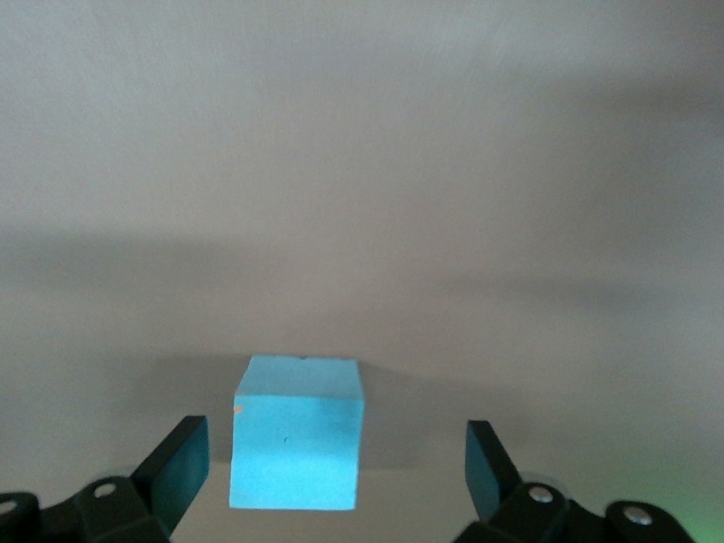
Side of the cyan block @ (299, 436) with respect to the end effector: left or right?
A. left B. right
A. left
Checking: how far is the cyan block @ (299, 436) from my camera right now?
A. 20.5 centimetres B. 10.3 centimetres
A. 20.5 centimetres
